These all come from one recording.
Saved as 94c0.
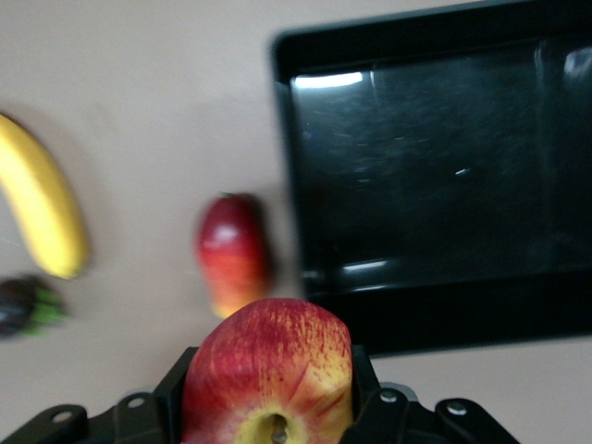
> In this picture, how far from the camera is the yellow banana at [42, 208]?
approximately 0.321 m
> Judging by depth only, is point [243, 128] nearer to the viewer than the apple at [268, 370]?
no
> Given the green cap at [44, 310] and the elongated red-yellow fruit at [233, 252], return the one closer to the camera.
the elongated red-yellow fruit
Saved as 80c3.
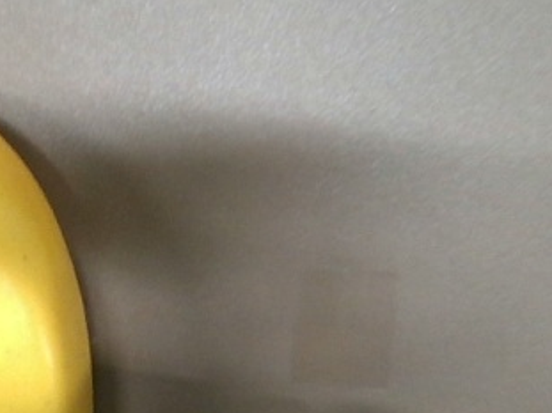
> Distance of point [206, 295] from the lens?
approximately 0.158 m
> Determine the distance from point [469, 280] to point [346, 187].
approximately 0.035 m
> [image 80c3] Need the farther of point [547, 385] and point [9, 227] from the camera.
point [547, 385]
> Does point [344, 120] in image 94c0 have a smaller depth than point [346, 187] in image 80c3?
no
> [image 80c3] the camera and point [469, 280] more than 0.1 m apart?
yes
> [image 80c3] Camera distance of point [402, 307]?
approximately 0.163 m
